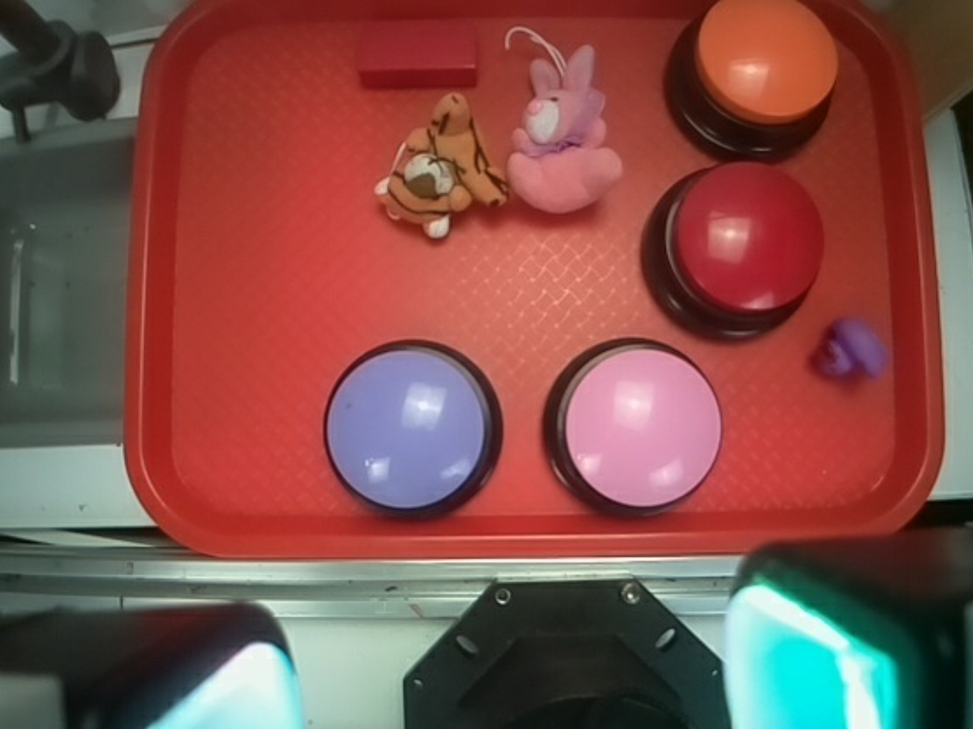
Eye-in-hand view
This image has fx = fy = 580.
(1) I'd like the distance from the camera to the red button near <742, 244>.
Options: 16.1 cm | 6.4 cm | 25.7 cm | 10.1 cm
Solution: 25.7 cm
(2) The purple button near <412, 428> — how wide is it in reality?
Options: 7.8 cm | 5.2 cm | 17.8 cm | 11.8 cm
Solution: 7.8 cm
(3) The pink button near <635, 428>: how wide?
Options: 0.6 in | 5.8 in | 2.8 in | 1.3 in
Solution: 2.8 in
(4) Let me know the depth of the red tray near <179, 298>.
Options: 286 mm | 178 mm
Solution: 286 mm
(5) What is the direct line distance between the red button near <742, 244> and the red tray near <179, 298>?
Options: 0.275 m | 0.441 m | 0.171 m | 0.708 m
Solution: 0.275 m
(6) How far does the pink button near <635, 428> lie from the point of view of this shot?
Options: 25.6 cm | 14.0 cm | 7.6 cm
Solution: 25.6 cm
